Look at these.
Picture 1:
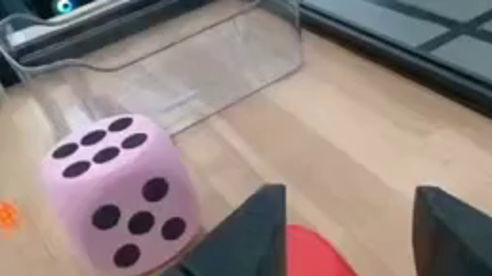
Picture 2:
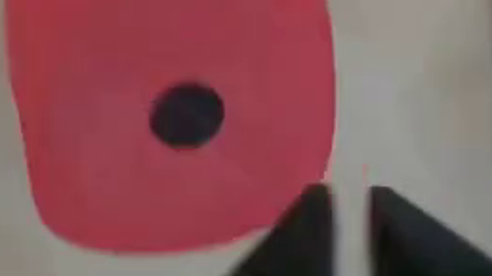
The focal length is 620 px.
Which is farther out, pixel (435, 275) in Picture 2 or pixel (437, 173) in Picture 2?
pixel (437, 173) in Picture 2
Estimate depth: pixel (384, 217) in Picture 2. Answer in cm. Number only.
9
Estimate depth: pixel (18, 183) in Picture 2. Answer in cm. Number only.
23
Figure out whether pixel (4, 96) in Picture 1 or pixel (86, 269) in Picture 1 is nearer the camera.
pixel (86, 269) in Picture 1
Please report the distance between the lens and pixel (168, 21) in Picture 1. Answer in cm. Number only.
78
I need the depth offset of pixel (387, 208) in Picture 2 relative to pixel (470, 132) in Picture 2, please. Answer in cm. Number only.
-18
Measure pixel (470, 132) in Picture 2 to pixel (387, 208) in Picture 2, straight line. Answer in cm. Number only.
19
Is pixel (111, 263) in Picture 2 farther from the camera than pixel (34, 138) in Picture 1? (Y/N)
N
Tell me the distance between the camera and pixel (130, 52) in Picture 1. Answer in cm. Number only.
73
